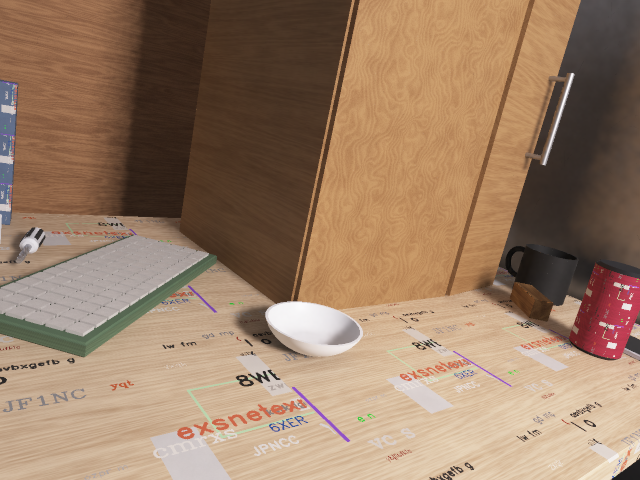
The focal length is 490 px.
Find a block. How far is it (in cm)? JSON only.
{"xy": [531, 301], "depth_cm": 75.9}
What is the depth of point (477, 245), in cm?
78.8
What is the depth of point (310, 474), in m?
0.334
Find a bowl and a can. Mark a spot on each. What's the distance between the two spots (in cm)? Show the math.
Bowl: pixel (313, 328), depth ≈ 54.7 cm
Can: pixel (607, 310), depth ≈ 63.8 cm
Difference in the image plane ≈ 37.9 cm
Depth difference = 63.8 - 54.7 = 9.1 cm
Straight-line distance = sqrt(difference in the image plane^2 + depth difference^2) = sqrt(37.9^2 + 9.1^2) = 39.0 cm
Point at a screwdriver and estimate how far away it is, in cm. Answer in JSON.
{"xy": [30, 243], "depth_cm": 59.2}
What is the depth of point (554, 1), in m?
0.709
